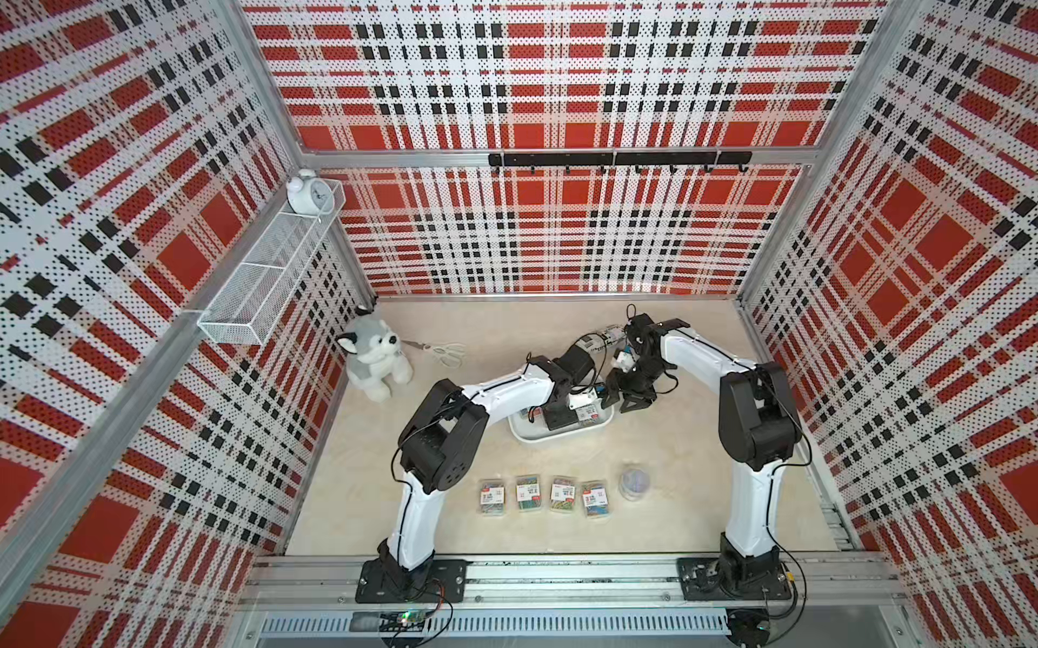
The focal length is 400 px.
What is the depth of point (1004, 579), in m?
0.579
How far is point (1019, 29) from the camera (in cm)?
55.6
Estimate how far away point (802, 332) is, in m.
1.025
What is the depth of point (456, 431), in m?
0.521
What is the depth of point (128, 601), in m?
0.540
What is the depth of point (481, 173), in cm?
96.6
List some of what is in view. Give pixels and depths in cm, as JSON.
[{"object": "round clear paper clip box", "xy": [634, 480], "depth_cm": 84.6}, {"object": "grey white husky plush", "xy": [377, 363], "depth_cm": 93.6}, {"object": "white wire mesh shelf", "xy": [246, 308], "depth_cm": 69.8}, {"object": "aluminium base rail", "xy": [584, 579], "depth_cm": 76.1}, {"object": "white alarm clock", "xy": [307, 194], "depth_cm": 81.0}]
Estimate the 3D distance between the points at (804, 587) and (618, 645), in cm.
33.4
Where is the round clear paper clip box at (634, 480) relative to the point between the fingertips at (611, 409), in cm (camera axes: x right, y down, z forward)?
3.5, 13.5, -9.2
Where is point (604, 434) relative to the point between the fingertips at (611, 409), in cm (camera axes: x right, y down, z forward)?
-1.4, 6.2, 0.9
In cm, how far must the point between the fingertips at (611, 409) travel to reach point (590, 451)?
10.9
